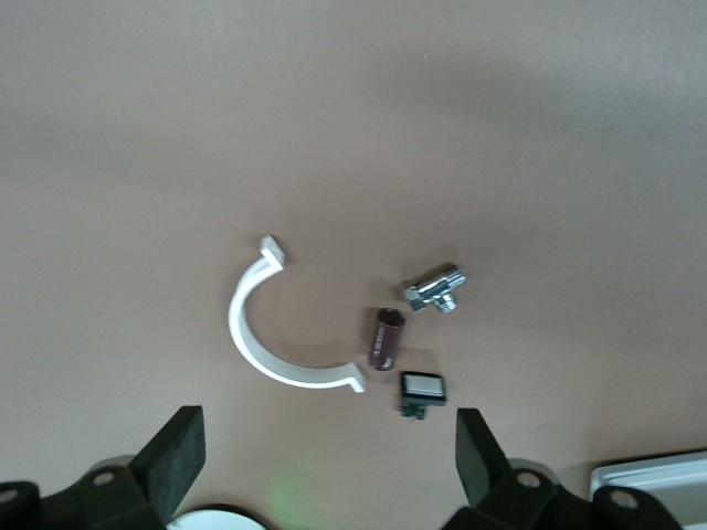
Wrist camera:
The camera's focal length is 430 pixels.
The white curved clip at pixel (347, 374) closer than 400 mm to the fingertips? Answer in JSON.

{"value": true}

